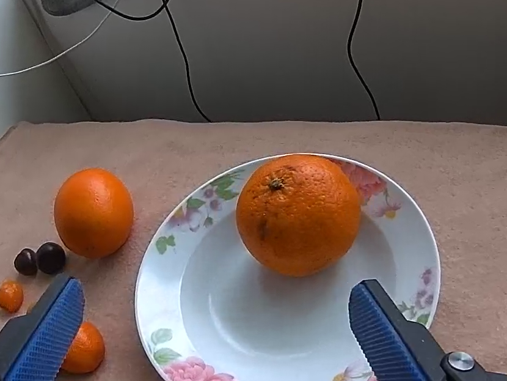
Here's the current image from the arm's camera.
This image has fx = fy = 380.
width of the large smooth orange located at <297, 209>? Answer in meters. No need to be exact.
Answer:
0.07 m
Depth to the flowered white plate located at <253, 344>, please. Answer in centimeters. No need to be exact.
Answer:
20 cm
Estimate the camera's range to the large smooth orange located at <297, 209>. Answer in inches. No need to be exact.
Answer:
8 in
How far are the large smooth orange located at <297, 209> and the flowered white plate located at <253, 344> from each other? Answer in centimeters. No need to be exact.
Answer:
8 cm
